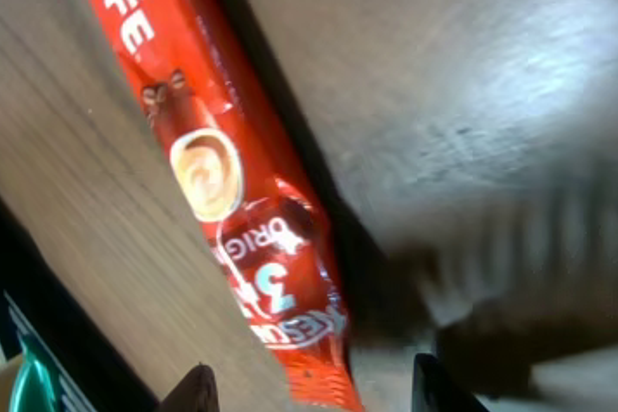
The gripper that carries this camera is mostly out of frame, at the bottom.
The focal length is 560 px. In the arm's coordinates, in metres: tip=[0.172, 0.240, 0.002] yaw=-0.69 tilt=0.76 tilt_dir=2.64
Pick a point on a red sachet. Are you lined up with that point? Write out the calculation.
Red sachet: at (234, 163)
Going straight down, the gripper lands at: (347, 366)
Offset right in the image ≈ -0.024 m
Offset up in the image ≈ 0.035 m
Image right, in the arm's axes = (cos(yaw), sin(yaw)) = (cos(-0.69), sin(-0.69)) = (0.771, -0.637)
Image up, in the arm's axes = (-sin(yaw), cos(yaw)) = (0.637, 0.771)
Move = offset right × image right + offset up × image up = -0.024 × (0.771, -0.637) + 0.035 × (0.637, 0.771) = (0.004, 0.042) m
New position = tip + move = (0.172, 0.240) + (0.004, 0.042) = (0.176, 0.282) m
Distance to move = √(0.004² + 0.042²) = 0.042 m
Lined up (within 0.02 m)? 0.042 ≥ 0.02, so no
